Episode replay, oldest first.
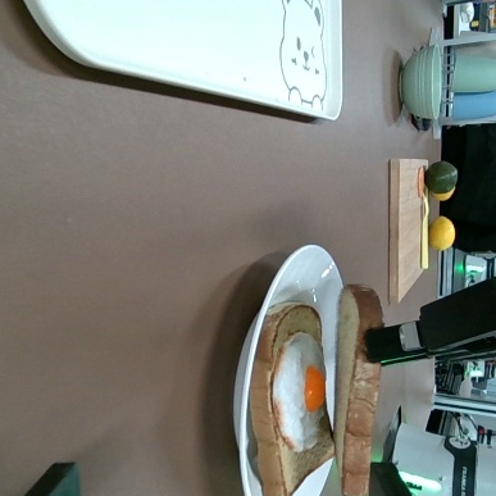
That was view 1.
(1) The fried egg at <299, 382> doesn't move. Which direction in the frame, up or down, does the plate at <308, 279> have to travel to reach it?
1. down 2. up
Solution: 1. down
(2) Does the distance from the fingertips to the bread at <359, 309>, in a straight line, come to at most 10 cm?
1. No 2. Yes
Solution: 1. No
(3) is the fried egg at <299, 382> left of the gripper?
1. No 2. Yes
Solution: 1. No
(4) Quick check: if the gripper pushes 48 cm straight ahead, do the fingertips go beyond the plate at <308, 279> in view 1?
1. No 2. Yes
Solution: 2. Yes
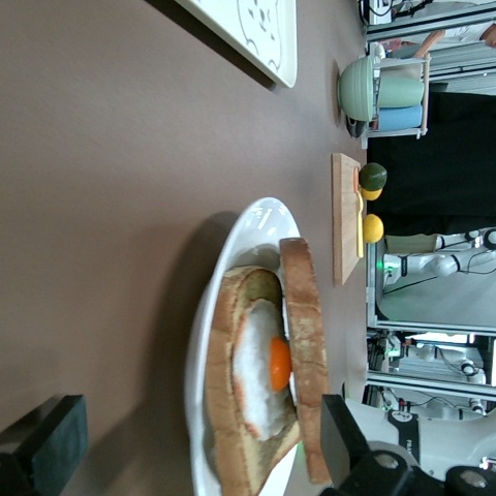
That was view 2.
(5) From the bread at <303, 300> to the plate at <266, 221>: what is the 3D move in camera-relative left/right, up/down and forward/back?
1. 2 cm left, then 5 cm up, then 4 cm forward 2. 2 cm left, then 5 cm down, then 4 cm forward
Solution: 1. 2 cm left, then 5 cm up, then 4 cm forward
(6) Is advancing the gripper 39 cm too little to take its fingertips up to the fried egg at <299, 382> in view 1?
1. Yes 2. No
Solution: 2. No
